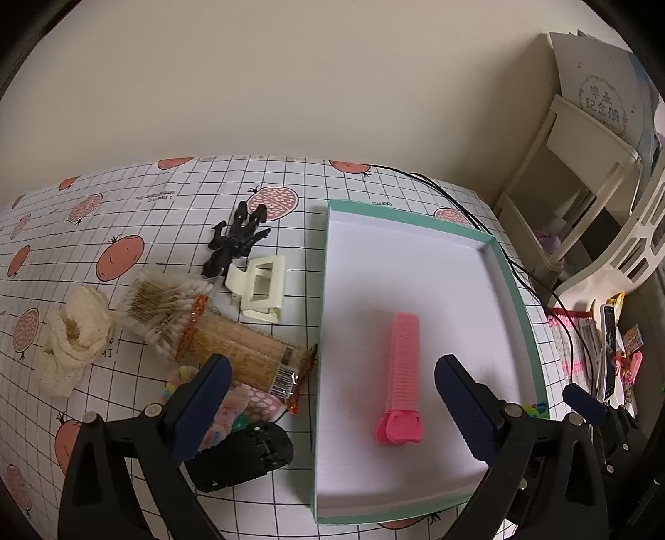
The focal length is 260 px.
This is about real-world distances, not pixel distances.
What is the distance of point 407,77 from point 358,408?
0.443 m

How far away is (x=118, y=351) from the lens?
162 millimetres

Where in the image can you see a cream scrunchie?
(75, 337)

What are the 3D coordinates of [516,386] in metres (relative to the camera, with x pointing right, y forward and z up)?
(0.197, 0.204, -0.108)

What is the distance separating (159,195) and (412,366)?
36.1cm

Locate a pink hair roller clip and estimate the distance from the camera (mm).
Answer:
(401, 374), 175 mm

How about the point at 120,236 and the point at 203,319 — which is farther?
the point at 120,236

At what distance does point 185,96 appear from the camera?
278 mm

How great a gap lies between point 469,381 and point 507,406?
19mm

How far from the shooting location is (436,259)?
0.927 feet

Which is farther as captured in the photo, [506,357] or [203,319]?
[506,357]

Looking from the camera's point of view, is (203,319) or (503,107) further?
(503,107)

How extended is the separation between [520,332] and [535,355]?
0.117 ft

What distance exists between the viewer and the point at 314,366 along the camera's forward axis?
19.4cm

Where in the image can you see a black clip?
(235, 241)

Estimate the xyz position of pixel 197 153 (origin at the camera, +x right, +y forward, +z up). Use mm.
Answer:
(-239, 366, 237)

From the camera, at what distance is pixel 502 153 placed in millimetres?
381

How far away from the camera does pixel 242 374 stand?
0.155 meters

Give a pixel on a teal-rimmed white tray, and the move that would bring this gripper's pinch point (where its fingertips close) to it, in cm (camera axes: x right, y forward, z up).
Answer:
(515, 291), offset (21.9, 11.6, 2.8)

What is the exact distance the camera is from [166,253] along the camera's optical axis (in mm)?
228

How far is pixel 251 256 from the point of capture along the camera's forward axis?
0.243m
